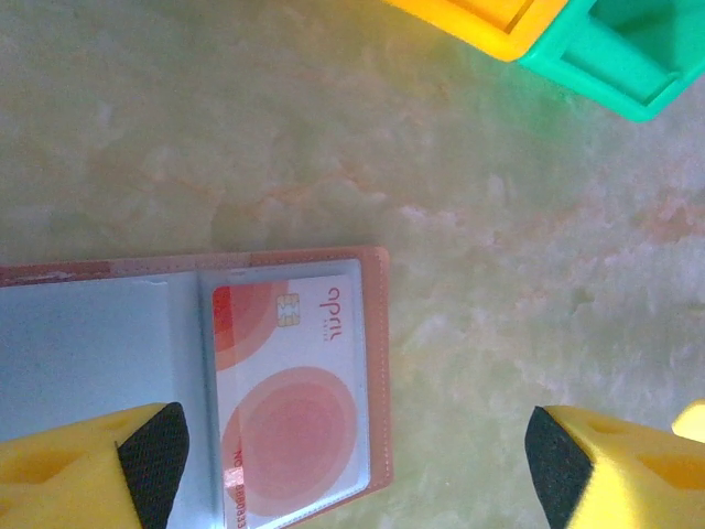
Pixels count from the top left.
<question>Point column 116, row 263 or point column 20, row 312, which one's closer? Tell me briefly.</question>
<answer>Point column 20, row 312 is the nearer one.</answer>
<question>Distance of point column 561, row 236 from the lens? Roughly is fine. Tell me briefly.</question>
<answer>Close to 26 cm.</answer>
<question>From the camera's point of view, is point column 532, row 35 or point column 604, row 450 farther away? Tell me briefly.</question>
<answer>It would be point column 532, row 35.</answer>
